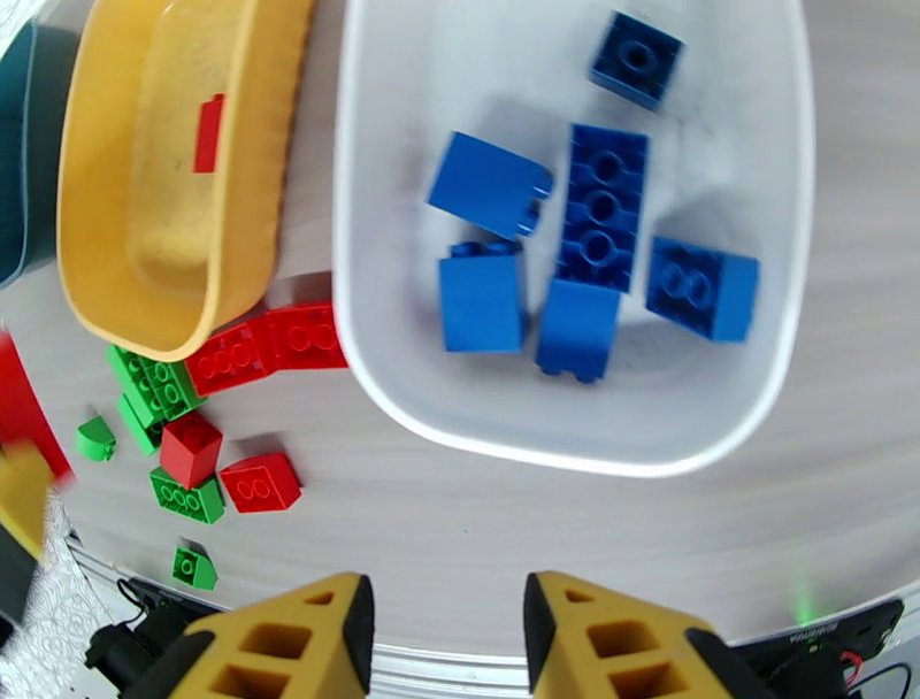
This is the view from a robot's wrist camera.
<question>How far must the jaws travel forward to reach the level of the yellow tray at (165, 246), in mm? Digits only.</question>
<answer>213</answer>
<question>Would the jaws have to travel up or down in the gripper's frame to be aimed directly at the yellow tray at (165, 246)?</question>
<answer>up</answer>
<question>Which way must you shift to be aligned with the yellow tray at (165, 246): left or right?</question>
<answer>left</answer>
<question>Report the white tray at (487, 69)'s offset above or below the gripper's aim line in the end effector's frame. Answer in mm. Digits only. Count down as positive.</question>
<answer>-112</answer>
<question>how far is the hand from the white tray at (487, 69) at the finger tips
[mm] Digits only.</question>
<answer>203</answer>
